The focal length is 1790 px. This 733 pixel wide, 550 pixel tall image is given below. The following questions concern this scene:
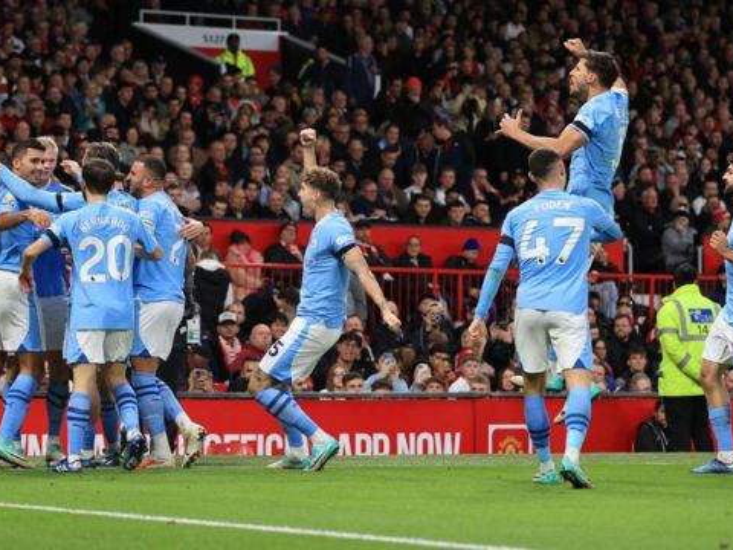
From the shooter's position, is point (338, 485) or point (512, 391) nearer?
point (338, 485)

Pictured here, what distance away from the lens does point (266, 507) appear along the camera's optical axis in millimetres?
10045

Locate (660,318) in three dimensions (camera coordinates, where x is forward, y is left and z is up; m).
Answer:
(19.07, -3.13, -0.46)

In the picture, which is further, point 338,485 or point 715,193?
point 715,193

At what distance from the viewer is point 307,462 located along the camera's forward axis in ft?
44.5

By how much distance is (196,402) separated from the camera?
18260mm

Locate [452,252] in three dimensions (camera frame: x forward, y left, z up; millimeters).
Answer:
(23801, -1148, 295)

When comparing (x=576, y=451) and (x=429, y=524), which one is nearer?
(x=429, y=524)

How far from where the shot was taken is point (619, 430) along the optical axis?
822 inches

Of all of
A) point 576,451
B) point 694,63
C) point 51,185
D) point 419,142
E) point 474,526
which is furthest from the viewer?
point 694,63

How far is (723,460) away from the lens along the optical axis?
13462 millimetres

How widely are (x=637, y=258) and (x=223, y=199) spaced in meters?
6.62

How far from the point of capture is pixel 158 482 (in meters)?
11.9

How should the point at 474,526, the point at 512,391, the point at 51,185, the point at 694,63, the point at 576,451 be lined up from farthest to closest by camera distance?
the point at 694,63
the point at 512,391
the point at 51,185
the point at 576,451
the point at 474,526

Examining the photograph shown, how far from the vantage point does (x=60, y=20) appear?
2611 centimetres

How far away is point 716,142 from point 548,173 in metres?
18.8

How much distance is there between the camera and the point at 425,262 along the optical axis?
75.3ft

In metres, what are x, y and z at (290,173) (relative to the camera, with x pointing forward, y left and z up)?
(23.62, 1.00, 1.34)

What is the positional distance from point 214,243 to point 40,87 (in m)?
3.79

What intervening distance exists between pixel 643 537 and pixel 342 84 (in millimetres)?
19755

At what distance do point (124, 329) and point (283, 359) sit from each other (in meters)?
1.25

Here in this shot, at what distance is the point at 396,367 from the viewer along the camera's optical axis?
2008 centimetres

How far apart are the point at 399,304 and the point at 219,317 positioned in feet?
9.57
